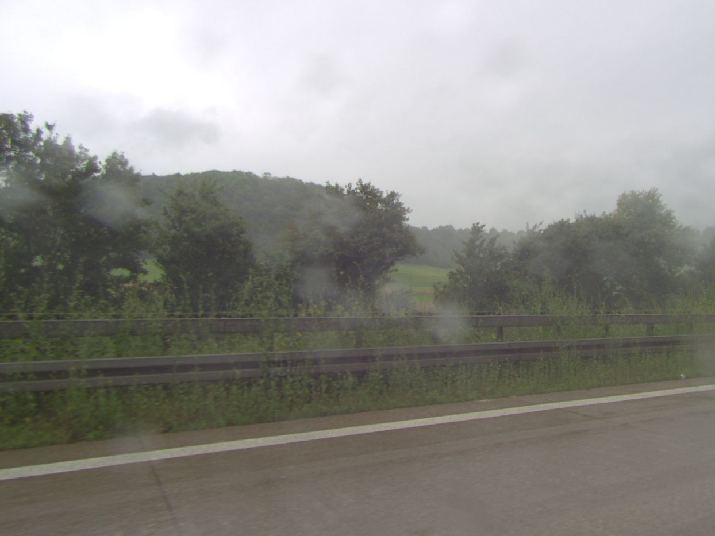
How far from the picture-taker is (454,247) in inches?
1651

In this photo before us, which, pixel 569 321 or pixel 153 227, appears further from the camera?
pixel 153 227

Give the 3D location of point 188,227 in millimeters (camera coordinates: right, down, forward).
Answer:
(-9004, -2061, 30900)

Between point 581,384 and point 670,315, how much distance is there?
12.2 feet

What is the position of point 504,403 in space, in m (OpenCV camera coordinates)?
(1.94, 1.70, 7.26)

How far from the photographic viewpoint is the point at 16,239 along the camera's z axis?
27889 millimetres

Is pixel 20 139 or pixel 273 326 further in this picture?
pixel 20 139

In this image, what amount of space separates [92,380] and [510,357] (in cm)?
612

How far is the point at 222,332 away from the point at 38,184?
71.1 ft

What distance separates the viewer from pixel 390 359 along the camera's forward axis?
7960 mm

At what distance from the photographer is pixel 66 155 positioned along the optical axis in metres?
27.9

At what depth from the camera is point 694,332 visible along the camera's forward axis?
11.2 m

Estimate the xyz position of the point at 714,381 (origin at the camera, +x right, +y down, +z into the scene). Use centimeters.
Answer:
(608, 186, 925)

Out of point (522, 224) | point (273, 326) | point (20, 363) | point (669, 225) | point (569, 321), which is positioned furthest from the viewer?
point (669, 225)

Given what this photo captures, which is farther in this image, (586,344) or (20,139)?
(20,139)

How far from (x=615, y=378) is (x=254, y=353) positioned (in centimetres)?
627

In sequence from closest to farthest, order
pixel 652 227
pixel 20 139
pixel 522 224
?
pixel 20 139
pixel 522 224
pixel 652 227

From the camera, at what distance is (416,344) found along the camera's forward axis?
26.8 feet

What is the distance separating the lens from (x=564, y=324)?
9.73 m

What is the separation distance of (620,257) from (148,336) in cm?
4456

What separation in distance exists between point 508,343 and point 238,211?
2430 cm

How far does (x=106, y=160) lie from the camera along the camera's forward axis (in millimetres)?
27563

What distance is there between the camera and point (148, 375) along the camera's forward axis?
651cm
